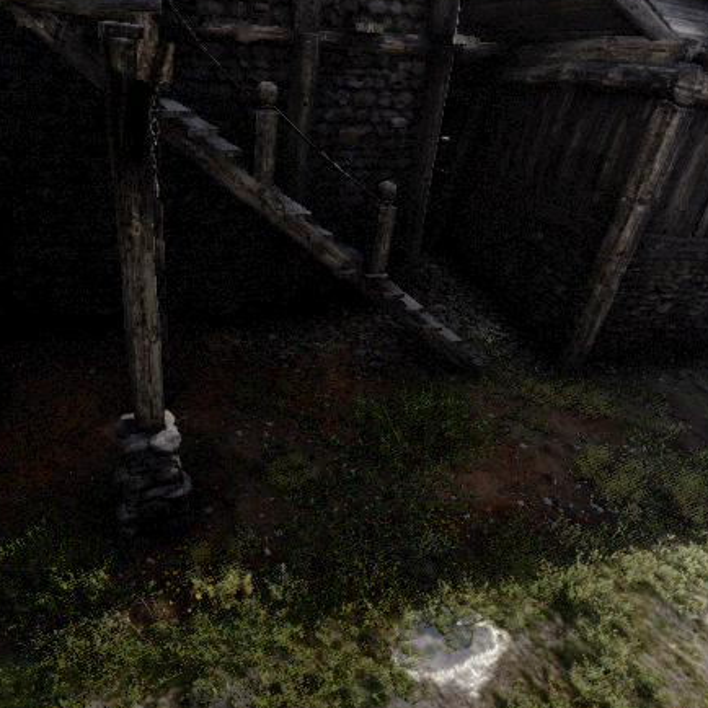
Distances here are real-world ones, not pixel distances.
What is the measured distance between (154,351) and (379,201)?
4.34 meters

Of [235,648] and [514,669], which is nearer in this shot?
[235,648]

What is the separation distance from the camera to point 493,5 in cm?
1276

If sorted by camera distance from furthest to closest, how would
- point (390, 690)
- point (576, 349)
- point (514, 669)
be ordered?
point (576, 349), point (514, 669), point (390, 690)

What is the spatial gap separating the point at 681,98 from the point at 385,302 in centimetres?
560

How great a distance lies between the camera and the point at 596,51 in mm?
10284

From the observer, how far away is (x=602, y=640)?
5.38 meters

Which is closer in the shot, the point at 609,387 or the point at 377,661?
the point at 377,661

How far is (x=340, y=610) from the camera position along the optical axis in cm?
517

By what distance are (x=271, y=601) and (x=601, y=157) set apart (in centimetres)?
931

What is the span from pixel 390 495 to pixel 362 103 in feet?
21.3

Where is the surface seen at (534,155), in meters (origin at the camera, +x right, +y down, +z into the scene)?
(3.62, -4.07, 11.50)

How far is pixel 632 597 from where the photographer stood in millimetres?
6006

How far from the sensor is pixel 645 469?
8014 mm

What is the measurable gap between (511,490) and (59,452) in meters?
6.09

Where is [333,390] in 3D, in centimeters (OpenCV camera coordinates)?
(-40, 64, 879)

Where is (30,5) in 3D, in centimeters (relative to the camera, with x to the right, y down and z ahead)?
(-330, -353, 500)

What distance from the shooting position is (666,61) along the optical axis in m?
9.17

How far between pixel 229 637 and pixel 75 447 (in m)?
3.52

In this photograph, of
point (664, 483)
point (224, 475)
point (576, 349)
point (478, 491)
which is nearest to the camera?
point (224, 475)

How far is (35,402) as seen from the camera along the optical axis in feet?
23.1

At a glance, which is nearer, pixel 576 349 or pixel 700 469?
pixel 700 469

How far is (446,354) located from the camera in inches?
377
